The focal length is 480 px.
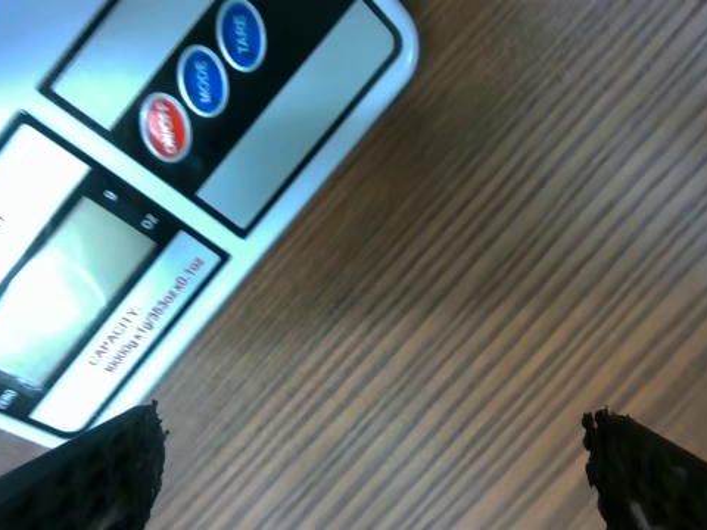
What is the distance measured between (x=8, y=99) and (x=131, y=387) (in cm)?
7.7

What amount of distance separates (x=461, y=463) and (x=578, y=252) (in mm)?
91

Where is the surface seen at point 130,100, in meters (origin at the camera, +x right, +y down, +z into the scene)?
(-0.052, -0.038, 0.115)

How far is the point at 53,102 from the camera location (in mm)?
111

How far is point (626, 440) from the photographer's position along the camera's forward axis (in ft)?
0.275

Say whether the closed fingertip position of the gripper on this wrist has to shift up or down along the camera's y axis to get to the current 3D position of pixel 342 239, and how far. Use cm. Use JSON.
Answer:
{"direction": "up", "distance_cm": 4.2}

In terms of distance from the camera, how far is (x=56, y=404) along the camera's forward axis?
0.433 ft

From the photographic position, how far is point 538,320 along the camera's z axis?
17.0 centimetres

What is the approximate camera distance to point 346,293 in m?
0.156

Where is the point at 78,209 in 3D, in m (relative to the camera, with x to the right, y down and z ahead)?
(-0.066, -0.013, 0.119)

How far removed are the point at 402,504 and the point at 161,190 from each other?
0.461ft

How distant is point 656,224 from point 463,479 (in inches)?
4.77

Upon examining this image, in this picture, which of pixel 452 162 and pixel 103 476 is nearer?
pixel 103 476

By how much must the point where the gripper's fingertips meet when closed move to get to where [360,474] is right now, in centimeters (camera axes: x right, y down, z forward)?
(-0.3, 4.2, 7.9)

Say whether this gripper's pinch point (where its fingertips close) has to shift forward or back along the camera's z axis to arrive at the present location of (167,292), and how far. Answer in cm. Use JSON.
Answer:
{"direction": "forward", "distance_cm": 3.6}

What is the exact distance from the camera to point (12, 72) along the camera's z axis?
0.108 m

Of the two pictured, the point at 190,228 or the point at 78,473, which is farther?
the point at 190,228

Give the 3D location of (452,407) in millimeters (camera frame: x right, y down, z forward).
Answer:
(37, 52, 173)

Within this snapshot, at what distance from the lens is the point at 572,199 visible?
16.1 centimetres

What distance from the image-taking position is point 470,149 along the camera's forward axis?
0.151m

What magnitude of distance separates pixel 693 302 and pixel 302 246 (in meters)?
0.155

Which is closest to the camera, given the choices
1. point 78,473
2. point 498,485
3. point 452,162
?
point 78,473

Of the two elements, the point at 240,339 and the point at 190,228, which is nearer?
the point at 190,228

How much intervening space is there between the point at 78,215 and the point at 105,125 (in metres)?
0.023

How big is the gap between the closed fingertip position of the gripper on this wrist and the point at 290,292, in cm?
6.7

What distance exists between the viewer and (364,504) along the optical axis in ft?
0.581

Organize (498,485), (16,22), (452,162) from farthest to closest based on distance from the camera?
(498,485) → (452,162) → (16,22)
